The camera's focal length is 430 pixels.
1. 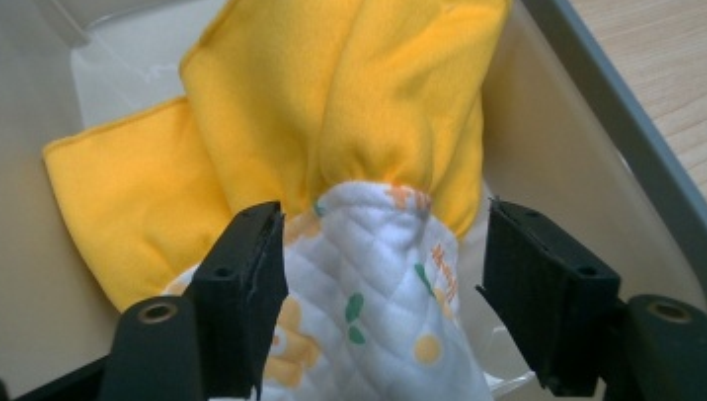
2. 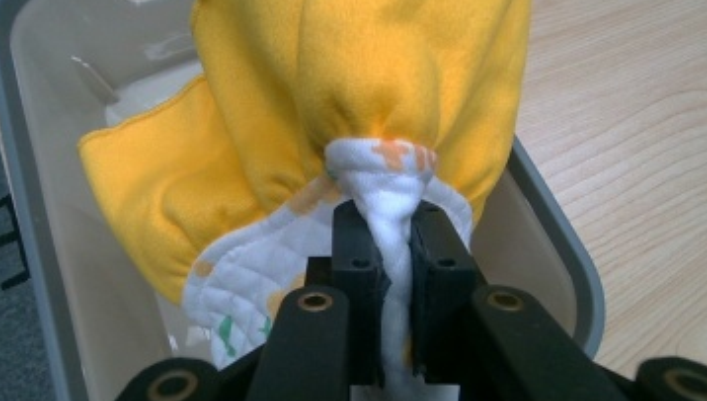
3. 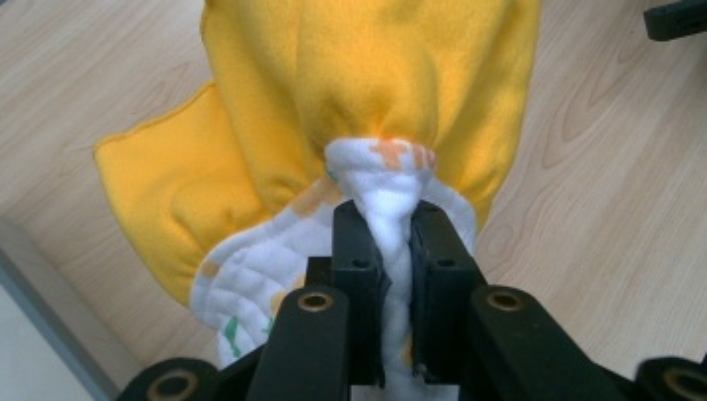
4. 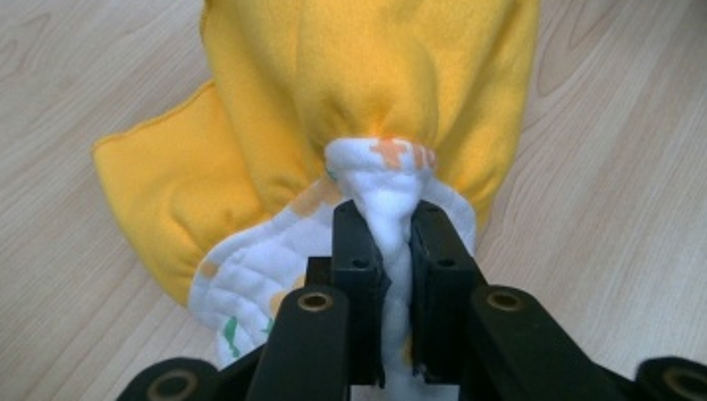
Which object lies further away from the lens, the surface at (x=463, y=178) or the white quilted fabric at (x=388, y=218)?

surface at (x=463, y=178)

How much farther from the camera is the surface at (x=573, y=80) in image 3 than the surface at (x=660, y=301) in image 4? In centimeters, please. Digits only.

12.0

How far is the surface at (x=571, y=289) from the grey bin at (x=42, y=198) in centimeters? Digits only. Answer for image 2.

21.5

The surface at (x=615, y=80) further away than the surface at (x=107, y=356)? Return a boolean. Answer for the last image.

true

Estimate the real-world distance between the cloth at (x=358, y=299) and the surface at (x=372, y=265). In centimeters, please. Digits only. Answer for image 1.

1.0

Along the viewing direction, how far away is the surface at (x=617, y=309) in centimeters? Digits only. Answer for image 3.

26.5

